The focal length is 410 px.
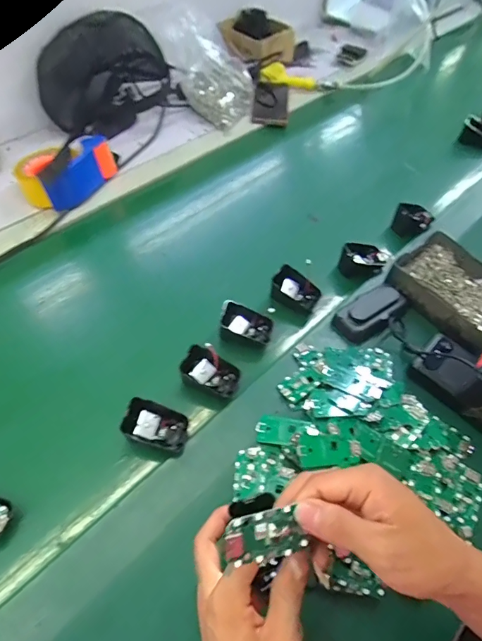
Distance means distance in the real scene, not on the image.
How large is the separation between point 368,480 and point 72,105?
2.843 feet

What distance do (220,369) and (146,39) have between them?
67.2cm

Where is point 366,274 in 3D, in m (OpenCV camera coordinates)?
(0.191, -0.070, 0.634)

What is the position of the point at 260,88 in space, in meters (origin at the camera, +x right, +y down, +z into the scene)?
(0.048, -0.581, 1.037)

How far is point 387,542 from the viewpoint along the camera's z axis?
260 mm

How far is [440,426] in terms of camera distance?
0.487 metres

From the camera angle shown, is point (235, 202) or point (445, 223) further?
point (445, 223)

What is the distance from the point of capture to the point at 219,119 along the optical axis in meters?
0.855

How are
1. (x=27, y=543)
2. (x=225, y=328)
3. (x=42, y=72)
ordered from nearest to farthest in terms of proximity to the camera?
(x=225, y=328) < (x=27, y=543) < (x=42, y=72)

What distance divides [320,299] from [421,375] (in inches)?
6.39

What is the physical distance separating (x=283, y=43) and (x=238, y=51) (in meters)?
0.108

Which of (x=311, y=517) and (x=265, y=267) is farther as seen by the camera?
(x=265, y=267)

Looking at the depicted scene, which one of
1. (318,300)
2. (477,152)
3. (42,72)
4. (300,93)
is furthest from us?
(300,93)

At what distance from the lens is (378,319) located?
544 millimetres

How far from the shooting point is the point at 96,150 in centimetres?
67.8

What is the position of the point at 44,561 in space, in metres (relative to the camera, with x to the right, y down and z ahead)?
(-0.183, 0.225, 0.376)

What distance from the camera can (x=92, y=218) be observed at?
29.03 inches

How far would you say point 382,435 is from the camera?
0.449 m

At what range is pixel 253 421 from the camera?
46.1 centimetres

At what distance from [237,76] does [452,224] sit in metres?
0.561

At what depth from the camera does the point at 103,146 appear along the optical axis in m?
0.683

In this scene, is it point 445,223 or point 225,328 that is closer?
point 225,328

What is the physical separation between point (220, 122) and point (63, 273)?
0.449 metres
